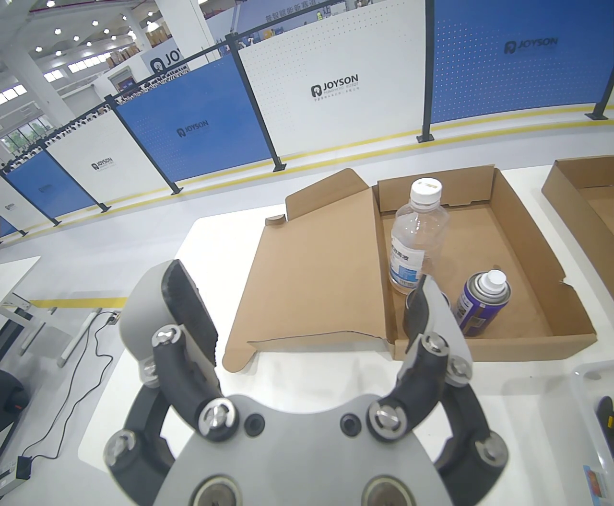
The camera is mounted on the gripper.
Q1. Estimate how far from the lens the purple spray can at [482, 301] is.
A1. 0.24 m

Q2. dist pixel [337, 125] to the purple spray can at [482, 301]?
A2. 2.33 m

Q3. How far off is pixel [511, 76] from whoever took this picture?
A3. 1.62 m

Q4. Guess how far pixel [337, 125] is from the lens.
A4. 2.14 m

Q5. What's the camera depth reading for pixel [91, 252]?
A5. 2.50 m

